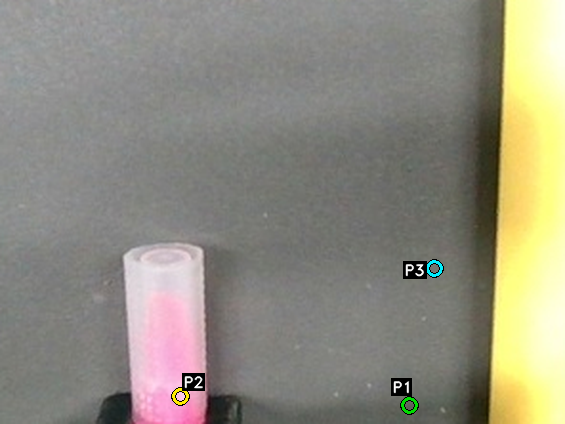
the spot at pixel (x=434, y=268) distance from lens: 6.0 in
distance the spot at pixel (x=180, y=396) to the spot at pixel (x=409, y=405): 2.0 in
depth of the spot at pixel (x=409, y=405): 6.3 in
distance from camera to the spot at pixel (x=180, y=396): 5.6 in
